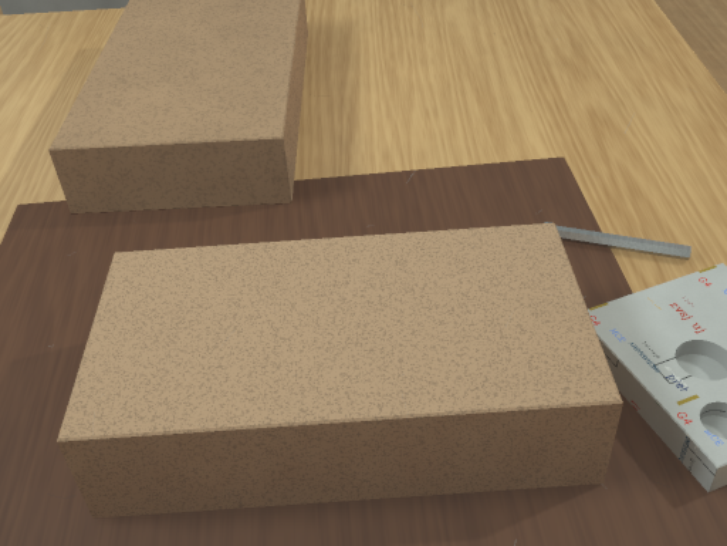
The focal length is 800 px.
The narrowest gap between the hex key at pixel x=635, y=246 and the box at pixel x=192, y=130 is 13.4 centimetres.
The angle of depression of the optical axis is 40°.
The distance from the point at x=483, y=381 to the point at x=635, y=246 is 15.7 centimetres.
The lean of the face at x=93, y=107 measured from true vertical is 90°.
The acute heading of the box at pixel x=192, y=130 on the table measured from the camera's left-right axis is 89°.
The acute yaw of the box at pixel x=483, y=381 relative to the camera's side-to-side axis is 3°.
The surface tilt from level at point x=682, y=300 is 0°.
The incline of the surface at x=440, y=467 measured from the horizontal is 90°.
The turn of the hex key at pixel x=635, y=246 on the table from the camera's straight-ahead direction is 69°.
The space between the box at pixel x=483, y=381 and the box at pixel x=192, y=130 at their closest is 9.2 centimetres.
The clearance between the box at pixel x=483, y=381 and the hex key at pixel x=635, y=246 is 2.6 centimetres.
